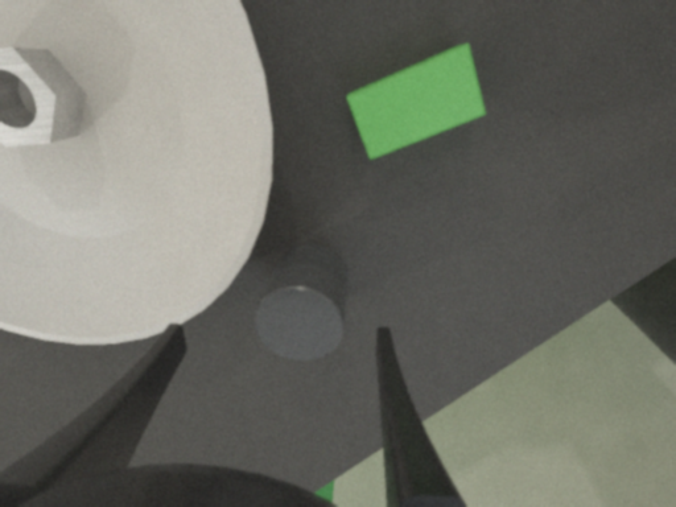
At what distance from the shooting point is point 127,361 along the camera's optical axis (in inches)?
7.01

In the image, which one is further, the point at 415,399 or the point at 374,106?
the point at 415,399

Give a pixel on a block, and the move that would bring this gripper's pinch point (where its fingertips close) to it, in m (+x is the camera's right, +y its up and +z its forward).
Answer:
[417, 102], offset (0.040, 0.068, -0.011)

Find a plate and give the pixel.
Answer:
(134,168)

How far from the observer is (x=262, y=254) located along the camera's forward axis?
0.148 meters

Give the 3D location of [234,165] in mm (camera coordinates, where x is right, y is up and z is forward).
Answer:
(-31, 26, 116)

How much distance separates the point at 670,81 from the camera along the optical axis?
113mm

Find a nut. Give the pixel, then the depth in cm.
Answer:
(49, 94), 11.0 cm

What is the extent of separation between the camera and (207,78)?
110mm

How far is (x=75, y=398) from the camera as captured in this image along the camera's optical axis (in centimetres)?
19.2

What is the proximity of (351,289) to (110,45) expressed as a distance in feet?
0.369

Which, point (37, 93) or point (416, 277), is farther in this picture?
point (416, 277)

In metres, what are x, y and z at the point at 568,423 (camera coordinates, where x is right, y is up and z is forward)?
(0.298, -0.219, 0.500)

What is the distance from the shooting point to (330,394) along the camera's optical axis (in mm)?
178

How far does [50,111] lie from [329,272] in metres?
0.095

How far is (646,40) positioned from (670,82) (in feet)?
0.049

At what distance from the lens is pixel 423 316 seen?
15.5 cm

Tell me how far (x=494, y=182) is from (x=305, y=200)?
0.065 meters

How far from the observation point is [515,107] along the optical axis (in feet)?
0.391

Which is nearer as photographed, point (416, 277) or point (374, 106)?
point (374, 106)
